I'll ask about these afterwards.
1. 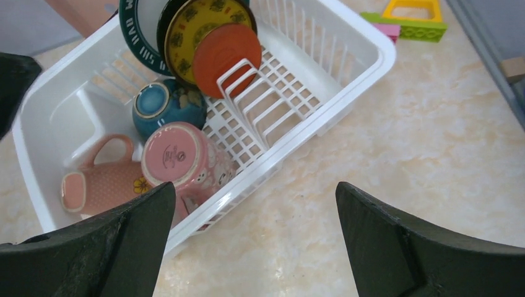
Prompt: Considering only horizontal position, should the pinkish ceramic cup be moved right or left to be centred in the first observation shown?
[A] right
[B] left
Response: [A] right

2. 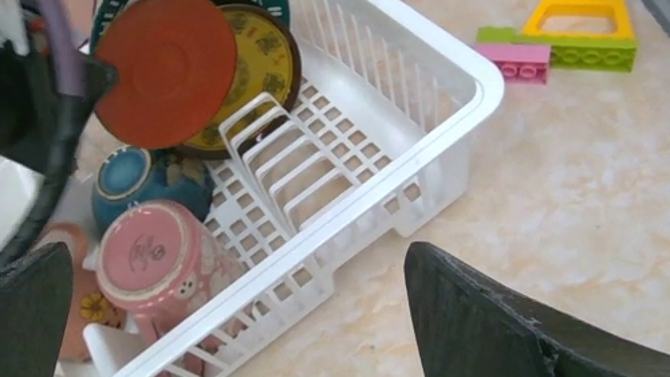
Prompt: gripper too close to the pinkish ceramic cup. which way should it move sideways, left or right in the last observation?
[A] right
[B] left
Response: [A] right

